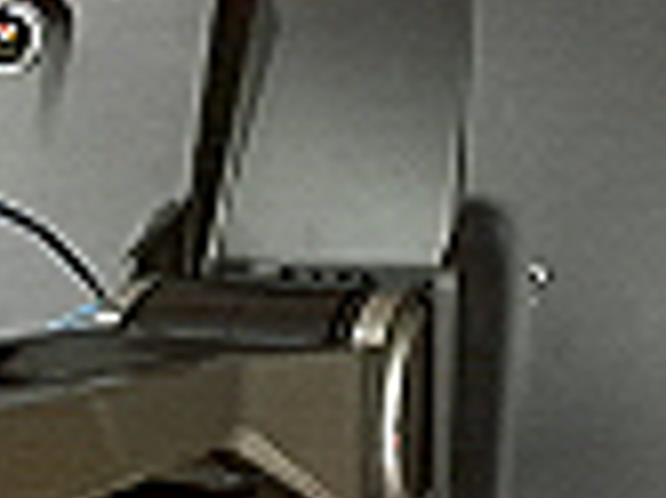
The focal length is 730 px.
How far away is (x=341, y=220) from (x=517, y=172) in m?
0.12

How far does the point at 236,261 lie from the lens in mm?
515

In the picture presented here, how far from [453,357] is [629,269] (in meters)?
0.11

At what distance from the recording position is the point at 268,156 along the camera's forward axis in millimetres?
514

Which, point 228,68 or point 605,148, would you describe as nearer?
point 605,148

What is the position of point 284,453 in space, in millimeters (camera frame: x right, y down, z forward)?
(-17, 77, 279)

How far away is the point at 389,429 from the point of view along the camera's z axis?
0.33 m

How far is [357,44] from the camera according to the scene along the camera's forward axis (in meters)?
0.49

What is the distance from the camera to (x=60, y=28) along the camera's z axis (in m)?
0.58

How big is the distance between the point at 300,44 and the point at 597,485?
34.8 centimetres

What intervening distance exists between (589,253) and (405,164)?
0.13 m

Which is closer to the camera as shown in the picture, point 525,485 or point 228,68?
point 525,485

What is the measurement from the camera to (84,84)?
0.56 meters

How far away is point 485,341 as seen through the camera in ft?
1.32

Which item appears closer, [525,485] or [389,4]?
[525,485]

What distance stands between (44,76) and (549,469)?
0.46 metres

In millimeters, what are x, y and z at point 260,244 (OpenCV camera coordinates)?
(-48, -3, 508)

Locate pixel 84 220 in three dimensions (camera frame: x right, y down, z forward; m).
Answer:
(-0.173, -0.020, 0.541)

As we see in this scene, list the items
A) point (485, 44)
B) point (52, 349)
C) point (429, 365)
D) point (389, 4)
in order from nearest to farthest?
point (52, 349)
point (429, 365)
point (485, 44)
point (389, 4)

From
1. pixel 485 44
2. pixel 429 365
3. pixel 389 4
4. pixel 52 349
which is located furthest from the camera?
pixel 389 4

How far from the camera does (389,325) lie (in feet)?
1.13

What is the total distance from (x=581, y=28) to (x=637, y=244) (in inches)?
5.17

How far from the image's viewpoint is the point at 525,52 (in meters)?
0.42
